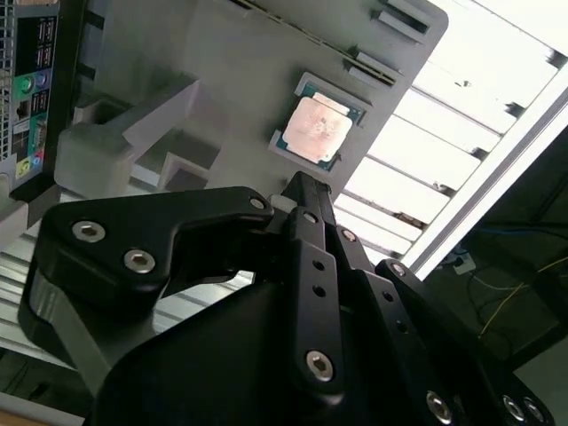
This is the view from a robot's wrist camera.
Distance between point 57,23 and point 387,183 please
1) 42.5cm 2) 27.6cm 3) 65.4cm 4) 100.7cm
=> 2)
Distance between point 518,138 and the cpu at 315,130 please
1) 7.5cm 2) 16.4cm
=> 2)
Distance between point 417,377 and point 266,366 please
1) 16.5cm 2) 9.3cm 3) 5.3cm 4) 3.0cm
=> 4)
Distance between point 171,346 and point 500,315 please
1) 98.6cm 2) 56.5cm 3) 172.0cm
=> 3)
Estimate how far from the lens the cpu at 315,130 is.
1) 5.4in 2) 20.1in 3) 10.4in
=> 3)
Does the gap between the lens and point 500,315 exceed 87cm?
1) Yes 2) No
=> 1)
